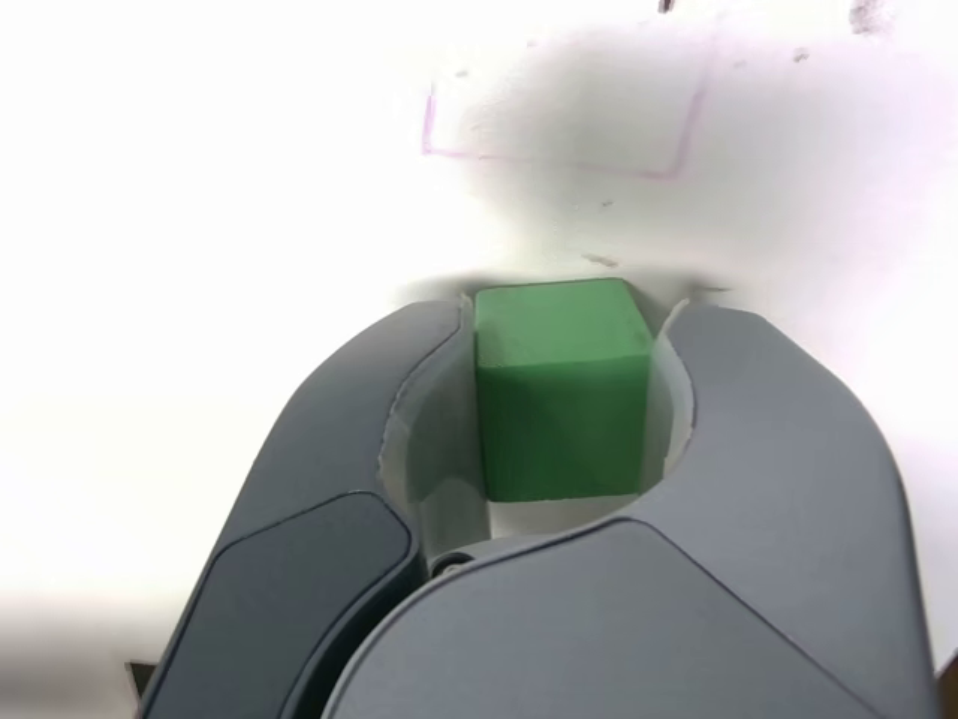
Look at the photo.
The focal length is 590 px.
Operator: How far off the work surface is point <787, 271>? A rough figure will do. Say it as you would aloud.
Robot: Zero inches
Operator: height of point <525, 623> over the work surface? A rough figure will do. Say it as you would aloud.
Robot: Four inches
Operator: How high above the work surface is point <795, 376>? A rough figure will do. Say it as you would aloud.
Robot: Three inches
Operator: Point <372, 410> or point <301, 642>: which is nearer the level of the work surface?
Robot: Point <372, 410>
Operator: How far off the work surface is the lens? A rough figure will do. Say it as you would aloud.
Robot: Six inches
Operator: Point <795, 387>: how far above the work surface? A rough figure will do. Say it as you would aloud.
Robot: Three inches
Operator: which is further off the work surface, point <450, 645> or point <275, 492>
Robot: Point <450, 645>
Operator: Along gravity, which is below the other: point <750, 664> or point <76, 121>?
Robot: Point <76, 121>
